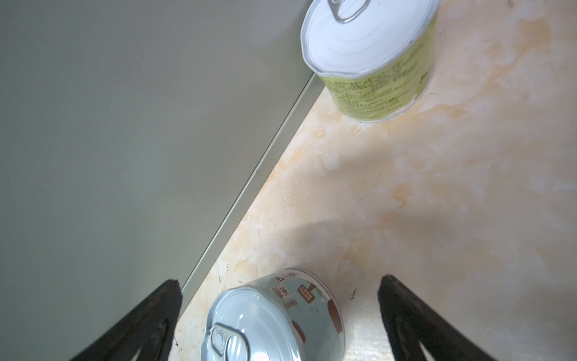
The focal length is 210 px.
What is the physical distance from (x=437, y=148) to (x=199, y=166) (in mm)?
164

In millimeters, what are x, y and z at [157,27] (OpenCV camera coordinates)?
(-60, -66, 88)

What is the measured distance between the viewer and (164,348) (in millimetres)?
83

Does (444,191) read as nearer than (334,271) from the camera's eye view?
Yes

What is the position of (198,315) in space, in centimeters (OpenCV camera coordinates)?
(-9.8, 13.6, 22.5)

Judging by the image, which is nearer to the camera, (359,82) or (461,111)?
(359,82)

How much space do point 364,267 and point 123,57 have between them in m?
0.179

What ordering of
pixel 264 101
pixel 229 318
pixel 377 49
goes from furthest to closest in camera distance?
pixel 264 101, pixel 229 318, pixel 377 49

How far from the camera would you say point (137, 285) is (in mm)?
168

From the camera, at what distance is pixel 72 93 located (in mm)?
81

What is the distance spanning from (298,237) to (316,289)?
40 millimetres

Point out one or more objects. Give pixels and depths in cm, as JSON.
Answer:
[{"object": "pale-blue can", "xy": [273, 320], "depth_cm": 11.4}]

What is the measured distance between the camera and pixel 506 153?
12.3 cm

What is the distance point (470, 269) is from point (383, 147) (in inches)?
3.30

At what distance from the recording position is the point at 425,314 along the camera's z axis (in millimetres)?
72

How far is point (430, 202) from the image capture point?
13.7 cm

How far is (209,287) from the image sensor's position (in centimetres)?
22.3

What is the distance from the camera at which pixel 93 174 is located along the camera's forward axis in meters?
0.102
